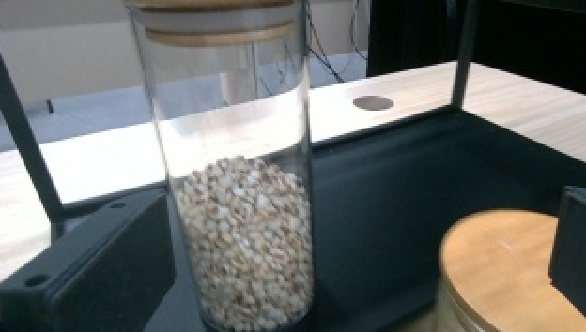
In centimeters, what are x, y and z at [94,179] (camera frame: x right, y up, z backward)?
(-17.2, -1.2, -37.1)

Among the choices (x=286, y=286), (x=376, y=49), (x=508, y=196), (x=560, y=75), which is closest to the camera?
(x=286, y=286)

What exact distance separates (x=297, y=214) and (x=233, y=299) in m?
0.05

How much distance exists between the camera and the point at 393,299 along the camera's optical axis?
21.9 cm

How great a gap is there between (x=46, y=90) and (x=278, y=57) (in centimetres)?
173.5

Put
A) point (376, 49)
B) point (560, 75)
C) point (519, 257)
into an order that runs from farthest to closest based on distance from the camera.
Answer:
point (376, 49) → point (560, 75) → point (519, 257)

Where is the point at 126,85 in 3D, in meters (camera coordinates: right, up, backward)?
(-0.675, 0.329, -1.734)

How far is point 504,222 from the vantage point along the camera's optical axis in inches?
5.73

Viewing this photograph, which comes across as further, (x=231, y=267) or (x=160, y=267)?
(x=231, y=267)

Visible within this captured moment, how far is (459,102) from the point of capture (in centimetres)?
44.2

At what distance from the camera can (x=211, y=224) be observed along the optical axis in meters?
0.17

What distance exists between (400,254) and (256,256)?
113 mm

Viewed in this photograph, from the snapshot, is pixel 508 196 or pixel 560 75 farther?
pixel 560 75

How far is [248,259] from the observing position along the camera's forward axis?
0.18 metres

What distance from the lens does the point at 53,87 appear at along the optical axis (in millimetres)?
1612

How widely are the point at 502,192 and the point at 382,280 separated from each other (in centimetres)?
14.5

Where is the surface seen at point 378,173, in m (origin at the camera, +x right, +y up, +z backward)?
(0.073, -0.007, -0.343)

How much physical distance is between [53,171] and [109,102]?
7.412 feet

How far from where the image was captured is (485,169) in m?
0.34

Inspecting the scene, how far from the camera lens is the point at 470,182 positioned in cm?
32.4

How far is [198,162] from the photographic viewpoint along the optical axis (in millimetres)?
160

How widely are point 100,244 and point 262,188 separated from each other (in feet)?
0.31

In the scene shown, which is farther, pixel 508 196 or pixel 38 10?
pixel 38 10
